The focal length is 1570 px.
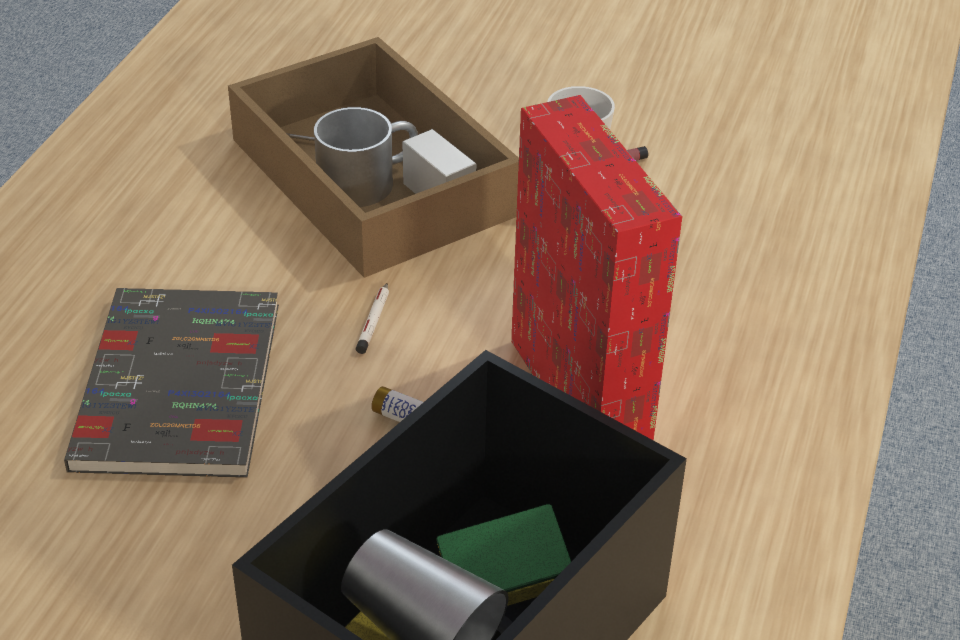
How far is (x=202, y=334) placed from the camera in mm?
1559

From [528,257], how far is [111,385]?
16.40 inches

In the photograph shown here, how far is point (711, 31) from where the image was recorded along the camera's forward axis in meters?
2.045

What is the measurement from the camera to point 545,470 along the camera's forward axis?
1.343m

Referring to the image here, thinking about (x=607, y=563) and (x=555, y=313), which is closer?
(x=607, y=563)

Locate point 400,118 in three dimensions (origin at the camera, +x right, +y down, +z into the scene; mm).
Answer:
(-95, -240, 1876)

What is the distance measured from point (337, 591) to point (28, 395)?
0.426 meters

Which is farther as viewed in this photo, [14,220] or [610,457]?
[14,220]

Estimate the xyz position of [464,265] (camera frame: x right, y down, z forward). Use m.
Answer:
(-0.017, -0.058, 1.675)

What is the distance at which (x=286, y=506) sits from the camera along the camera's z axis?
1413 millimetres

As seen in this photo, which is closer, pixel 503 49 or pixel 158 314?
pixel 158 314

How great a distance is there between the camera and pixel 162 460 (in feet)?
4.690

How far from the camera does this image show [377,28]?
203.6 centimetres

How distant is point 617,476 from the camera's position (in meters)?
1.284

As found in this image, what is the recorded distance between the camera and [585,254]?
1.342m

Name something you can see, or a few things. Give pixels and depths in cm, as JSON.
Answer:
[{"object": "box", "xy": [591, 264], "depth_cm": 133.5}, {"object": "mug", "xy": [359, 166], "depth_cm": 170.8}]

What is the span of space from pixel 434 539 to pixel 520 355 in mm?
258

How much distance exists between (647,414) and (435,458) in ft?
0.734
